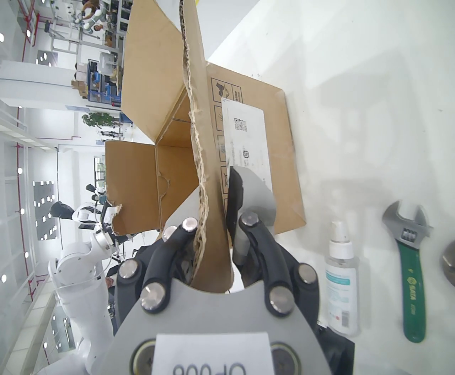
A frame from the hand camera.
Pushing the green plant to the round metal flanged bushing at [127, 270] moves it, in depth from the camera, closer
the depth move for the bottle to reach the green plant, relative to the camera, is farther
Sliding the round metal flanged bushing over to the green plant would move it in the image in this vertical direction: up.
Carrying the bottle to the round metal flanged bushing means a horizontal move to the left in the frame.
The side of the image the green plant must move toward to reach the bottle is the right.
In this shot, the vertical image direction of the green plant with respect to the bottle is up.
